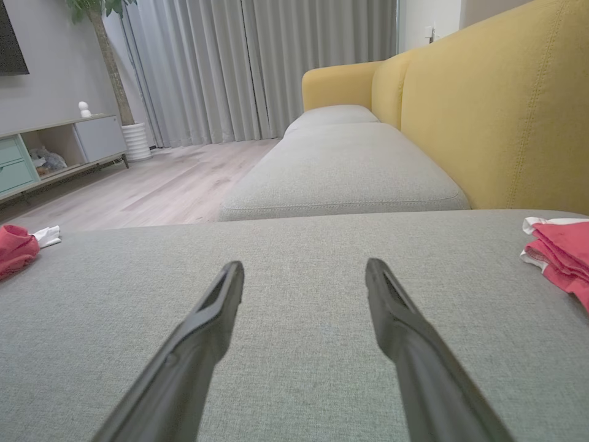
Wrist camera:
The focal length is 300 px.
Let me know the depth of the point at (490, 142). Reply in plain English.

The point at (490, 142) is at a depth of 23.2in.

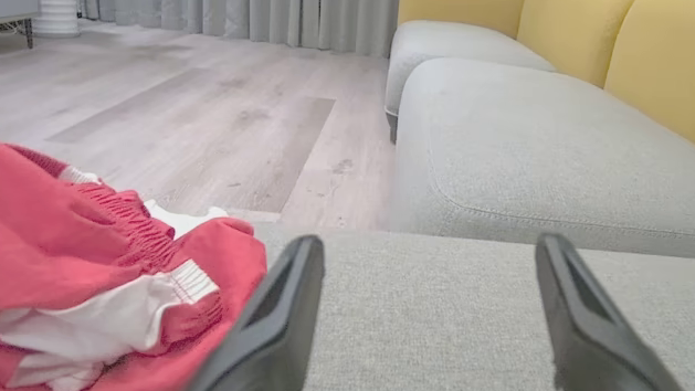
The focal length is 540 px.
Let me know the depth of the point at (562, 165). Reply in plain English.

The point at (562, 165) is at a depth of 27.7in.

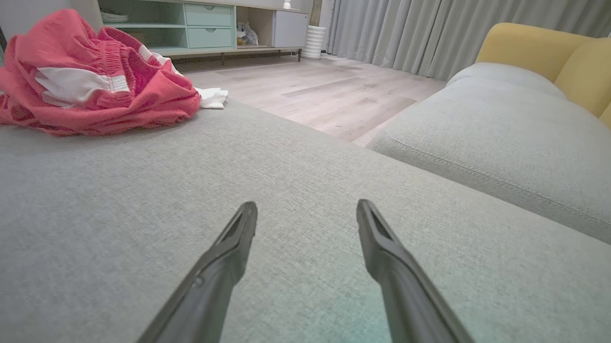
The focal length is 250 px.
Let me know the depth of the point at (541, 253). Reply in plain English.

The point at (541, 253) is at a depth of 7.1in.

